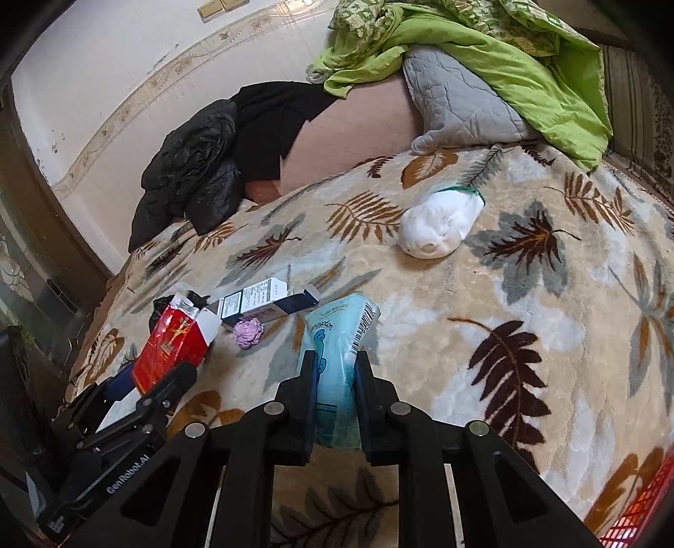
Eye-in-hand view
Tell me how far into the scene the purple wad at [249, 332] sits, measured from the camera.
approximately 252 mm
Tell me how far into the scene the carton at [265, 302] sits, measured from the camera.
approximately 249 mm
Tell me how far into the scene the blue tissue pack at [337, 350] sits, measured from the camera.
approximately 111 mm
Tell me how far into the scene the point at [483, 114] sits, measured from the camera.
approximately 345 mm
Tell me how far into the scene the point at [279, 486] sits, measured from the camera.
approximately 144 mm
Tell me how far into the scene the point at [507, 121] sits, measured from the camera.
approximately 335 mm
